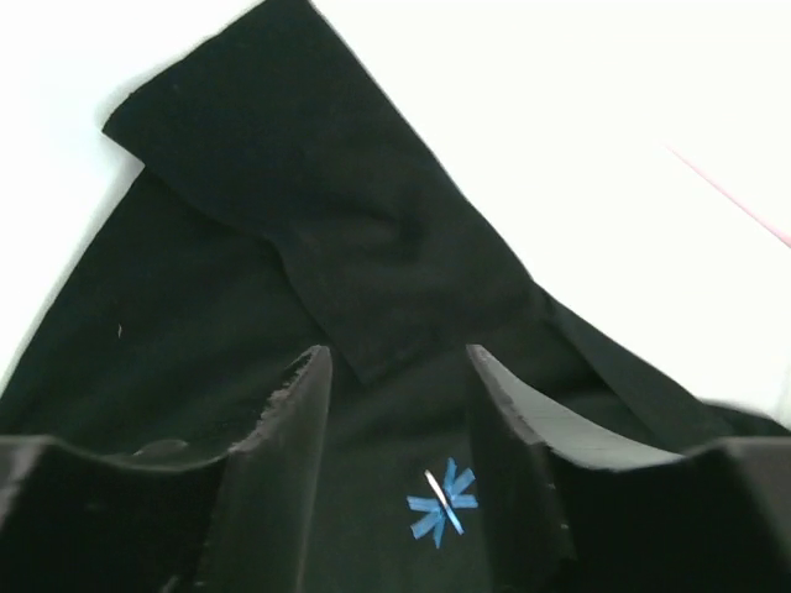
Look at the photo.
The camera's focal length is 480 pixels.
**Question:** How far must I translate sideways so my jaws align with the black cloth at (249, 185)? Answer in a sentence.
**Answer:** Measured sideways from the fingers, the position of the black cloth at (249, 185) is 6.6 centimetres left.

**Question:** How far does the hand have to reach forward to get level with the black cloth at (249, 185)? Answer in a sentence.
**Answer:** The forward distance from the fingertips along the approach axis to the black cloth at (249, 185) is 9.9 centimetres.

